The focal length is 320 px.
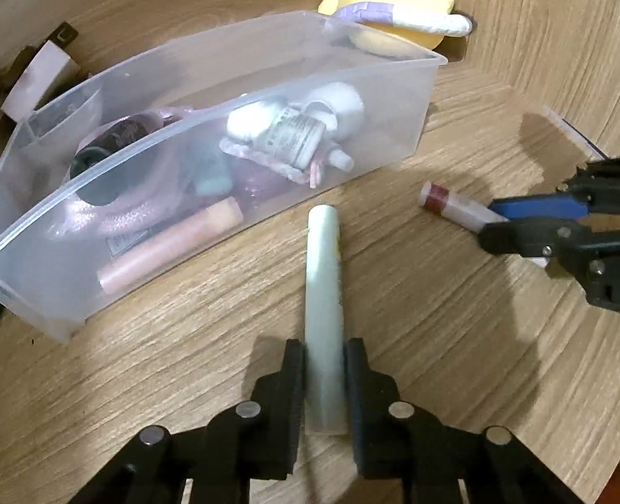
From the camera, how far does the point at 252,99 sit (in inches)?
4.41

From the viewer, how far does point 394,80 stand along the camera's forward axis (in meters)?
0.143

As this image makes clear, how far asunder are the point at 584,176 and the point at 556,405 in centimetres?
12.5

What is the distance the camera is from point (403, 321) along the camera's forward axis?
0.445 ft

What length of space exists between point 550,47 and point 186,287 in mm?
417

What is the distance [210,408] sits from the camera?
116 millimetres

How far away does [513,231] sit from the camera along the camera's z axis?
133 millimetres

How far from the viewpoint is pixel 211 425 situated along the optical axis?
70 millimetres

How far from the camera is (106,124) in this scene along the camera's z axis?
0.184 m

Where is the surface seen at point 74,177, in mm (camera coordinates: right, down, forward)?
(-95, -31, 99)

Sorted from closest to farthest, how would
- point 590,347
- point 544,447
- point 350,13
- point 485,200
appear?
point 544,447, point 590,347, point 485,200, point 350,13

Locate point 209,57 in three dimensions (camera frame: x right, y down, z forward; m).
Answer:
(-0.084, -0.160, 0.217)

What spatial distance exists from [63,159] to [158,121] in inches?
4.67

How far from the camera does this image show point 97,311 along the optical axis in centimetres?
14.0

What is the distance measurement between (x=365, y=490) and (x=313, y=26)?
314 millimetres

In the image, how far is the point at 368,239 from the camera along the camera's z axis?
0.164 metres

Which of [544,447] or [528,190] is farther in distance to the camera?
[528,190]

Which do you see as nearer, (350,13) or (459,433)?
(459,433)

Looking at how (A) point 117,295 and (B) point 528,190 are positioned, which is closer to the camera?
(A) point 117,295

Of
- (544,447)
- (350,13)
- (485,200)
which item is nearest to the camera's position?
(544,447)

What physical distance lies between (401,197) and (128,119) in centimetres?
15.8

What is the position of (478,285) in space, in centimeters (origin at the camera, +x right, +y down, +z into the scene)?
(8.5, 1.6, 14.4)

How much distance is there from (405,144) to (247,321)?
0.146 metres
